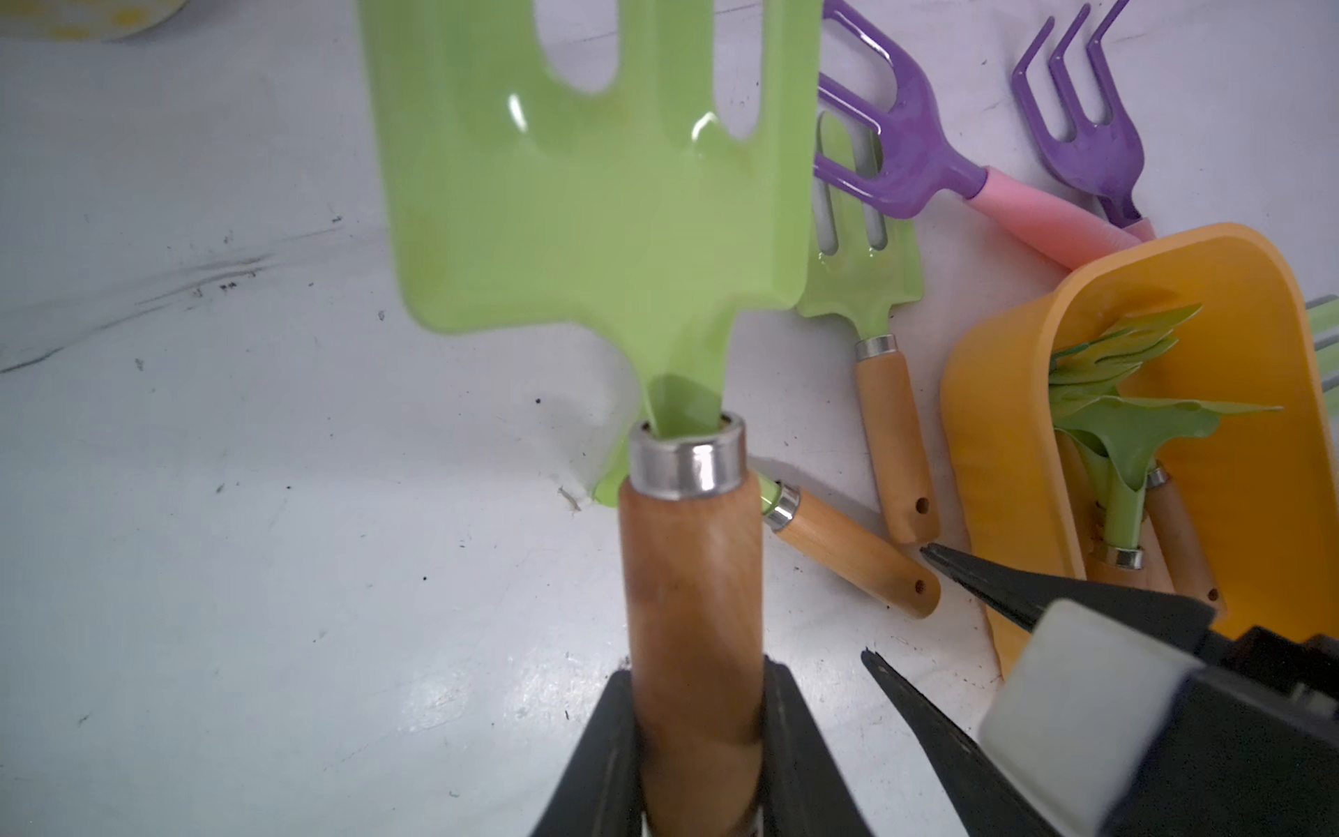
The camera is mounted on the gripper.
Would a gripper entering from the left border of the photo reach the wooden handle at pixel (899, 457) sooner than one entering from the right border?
No
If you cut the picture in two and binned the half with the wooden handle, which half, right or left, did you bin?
Right
